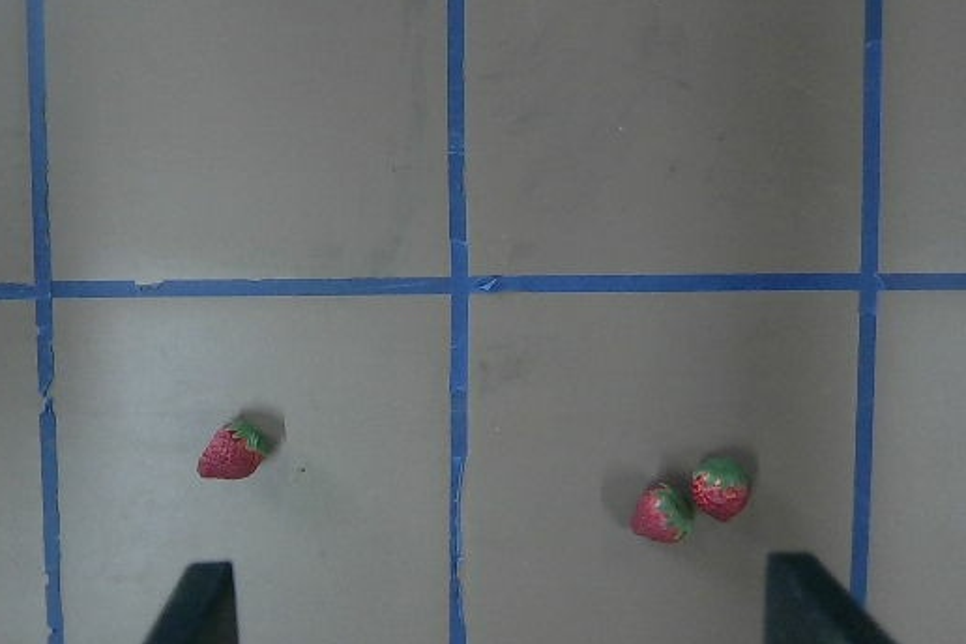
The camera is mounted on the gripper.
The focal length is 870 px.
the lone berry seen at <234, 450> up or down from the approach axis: down
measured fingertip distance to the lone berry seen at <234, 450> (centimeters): 35.0
